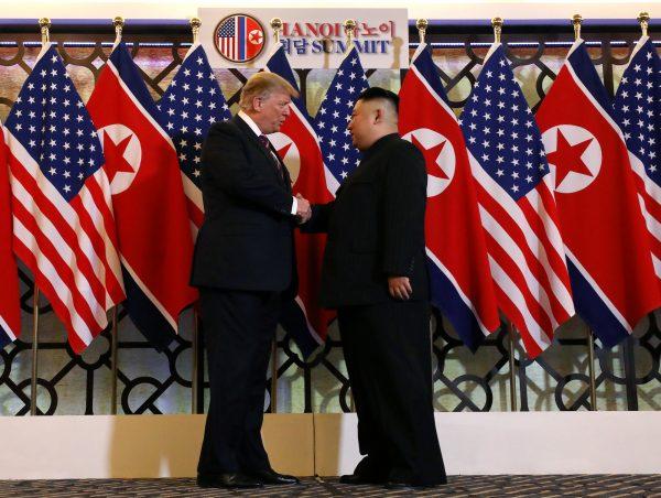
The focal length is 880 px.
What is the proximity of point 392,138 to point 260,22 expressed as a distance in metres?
1.21

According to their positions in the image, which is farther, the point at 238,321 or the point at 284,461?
the point at 284,461

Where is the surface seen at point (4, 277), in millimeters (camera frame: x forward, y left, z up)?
(3740, 1387, -120)

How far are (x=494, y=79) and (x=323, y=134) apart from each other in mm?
822

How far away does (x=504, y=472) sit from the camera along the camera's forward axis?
3695 millimetres

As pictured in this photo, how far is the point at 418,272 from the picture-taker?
3104 millimetres

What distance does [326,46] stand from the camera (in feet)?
13.6

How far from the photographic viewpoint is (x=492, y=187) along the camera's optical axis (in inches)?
155

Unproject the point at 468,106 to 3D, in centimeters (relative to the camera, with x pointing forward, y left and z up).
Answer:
(401, -63, 65)

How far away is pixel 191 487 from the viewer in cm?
309

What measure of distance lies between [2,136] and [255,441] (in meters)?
1.77

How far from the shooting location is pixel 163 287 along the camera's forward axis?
149 inches

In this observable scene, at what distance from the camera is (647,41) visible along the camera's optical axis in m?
4.02

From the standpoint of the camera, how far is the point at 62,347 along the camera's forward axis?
160 inches

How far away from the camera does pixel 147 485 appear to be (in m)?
3.30

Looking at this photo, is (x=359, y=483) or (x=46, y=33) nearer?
(x=359, y=483)

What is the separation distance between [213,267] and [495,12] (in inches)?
80.7

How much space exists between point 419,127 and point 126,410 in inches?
73.1

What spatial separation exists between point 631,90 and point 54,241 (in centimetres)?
266

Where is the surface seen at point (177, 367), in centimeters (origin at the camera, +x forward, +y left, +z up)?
(408, 71, -55)

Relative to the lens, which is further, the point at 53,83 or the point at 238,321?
the point at 53,83
